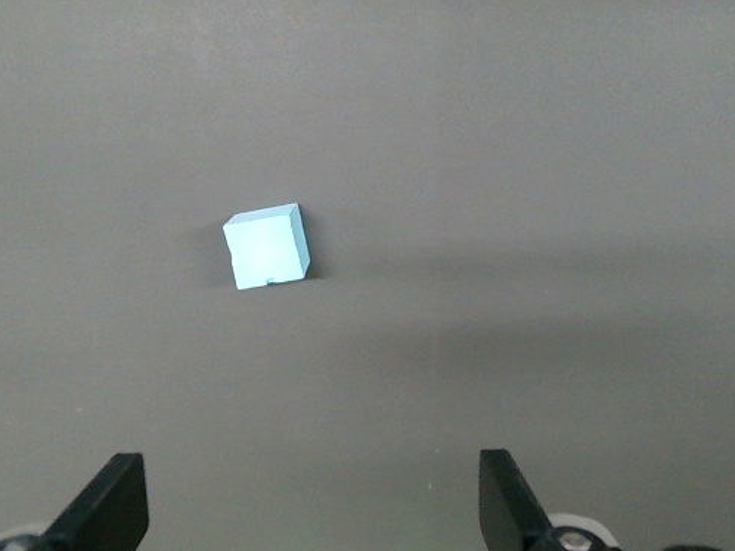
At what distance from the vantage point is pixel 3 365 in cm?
59.5

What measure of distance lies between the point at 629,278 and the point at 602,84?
0.619ft

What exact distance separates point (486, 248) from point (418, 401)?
0.577ft

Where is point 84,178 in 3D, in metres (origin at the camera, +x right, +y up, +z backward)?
(-0.274, 0.094, -0.543)

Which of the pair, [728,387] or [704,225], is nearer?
[704,225]

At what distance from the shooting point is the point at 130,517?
0.141 meters

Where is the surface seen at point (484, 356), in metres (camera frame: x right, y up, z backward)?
(0.121, -0.084, -0.594)

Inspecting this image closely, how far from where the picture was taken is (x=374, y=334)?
1.928 feet

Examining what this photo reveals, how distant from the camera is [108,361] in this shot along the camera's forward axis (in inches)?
23.39

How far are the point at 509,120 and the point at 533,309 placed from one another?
0.616ft

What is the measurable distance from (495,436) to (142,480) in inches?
20.45

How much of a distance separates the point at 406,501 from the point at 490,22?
49.9cm

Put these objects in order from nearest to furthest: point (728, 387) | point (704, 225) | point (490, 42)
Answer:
point (490, 42) → point (704, 225) → point (728, 387)

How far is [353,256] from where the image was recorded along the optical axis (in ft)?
1.856

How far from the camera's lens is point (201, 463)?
24.69 inches

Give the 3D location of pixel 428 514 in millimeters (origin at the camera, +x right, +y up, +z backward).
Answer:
(69, -269, -645)

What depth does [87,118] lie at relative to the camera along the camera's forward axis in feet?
1.734

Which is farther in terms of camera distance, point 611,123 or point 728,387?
point 728,387

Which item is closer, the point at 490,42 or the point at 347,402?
the point at 490,42

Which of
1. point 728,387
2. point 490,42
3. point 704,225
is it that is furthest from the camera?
point 728,387

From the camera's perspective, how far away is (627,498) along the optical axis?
2.101 ft

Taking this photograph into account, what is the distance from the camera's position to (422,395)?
0.606m

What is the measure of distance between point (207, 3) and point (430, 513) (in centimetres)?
57.0
